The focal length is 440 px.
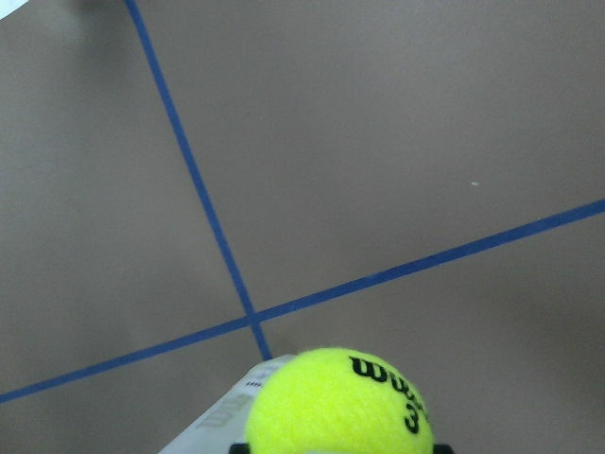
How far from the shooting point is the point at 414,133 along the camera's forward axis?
0.383 metres

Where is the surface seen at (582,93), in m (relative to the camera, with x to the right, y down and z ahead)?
(0.220, -0.104, 0.342)

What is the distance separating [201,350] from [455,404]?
252 mm

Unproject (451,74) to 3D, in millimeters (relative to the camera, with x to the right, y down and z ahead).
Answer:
(127, -129, 371)

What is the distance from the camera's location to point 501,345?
377 mm

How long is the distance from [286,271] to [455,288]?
0.510ft

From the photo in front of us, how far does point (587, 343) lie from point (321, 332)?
8.85 inches

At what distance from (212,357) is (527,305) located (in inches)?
11.94

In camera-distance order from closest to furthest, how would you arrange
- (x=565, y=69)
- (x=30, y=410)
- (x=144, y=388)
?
1. (x=565, y=69)
2. (x=144, y=388)
3. (x=30, y=410)

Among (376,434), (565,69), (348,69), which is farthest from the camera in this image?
(348,69)

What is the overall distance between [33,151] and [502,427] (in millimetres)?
558

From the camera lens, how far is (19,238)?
1.665 ft

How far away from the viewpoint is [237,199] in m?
0.433

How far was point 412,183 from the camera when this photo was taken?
0.386 metres

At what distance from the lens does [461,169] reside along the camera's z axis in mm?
373

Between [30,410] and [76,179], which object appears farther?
[30,410]

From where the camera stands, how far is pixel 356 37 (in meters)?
0.391

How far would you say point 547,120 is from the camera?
0.350 meters

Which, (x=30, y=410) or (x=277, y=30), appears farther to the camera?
(x=30, y=410)

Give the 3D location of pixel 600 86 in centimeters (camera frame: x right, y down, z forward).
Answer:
(23.2, -10.8, 33.7)

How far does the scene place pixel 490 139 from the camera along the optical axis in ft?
1.197

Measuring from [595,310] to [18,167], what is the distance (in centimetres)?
59.9

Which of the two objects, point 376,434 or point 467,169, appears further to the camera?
point 467,169
